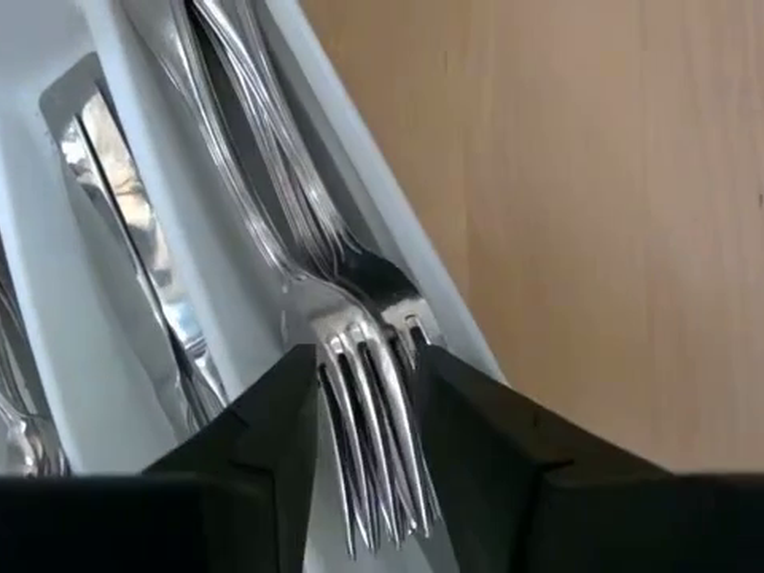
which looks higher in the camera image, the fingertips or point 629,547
the fingertips
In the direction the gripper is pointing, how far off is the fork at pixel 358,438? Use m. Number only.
0.018
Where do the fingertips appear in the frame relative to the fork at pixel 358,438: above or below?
above
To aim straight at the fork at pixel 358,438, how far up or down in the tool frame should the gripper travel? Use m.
down by 0.030
